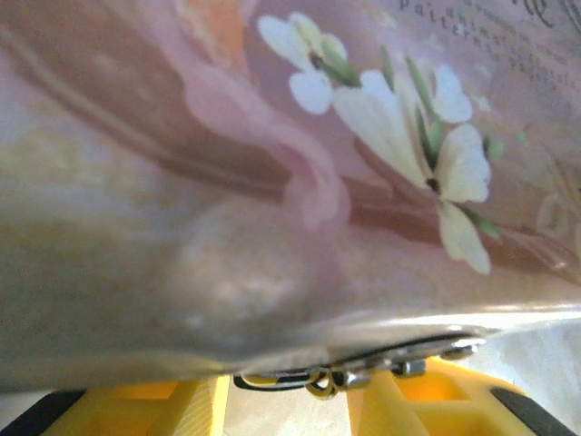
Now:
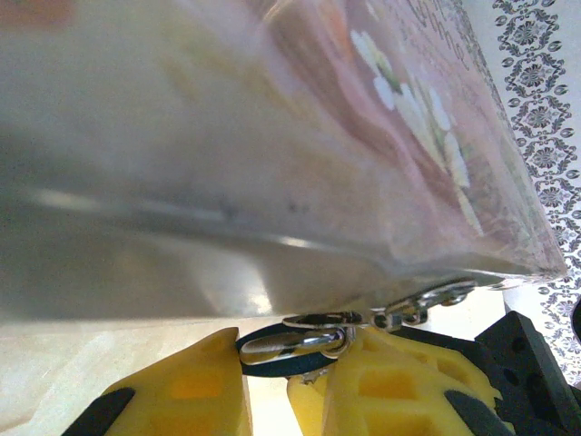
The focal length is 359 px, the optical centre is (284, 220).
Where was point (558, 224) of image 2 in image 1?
out of view
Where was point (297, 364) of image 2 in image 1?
moved
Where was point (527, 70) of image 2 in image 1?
out of view
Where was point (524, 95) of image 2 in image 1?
out of view
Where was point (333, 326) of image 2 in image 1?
moved
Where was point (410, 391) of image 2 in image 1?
on the gripper
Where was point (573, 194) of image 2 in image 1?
out of view
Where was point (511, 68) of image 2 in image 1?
out of view
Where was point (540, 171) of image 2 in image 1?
out of view
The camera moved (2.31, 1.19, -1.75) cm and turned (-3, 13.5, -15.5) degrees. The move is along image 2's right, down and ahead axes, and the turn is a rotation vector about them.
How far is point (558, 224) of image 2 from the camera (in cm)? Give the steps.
Same point in image 1: out of view, so can't triangulate
Depth by eye ≈ 53.0 cm
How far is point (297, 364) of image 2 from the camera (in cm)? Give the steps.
Same point in image 1: it moved, so can't triangulate
Depth by eye ≈ 8.7 cm
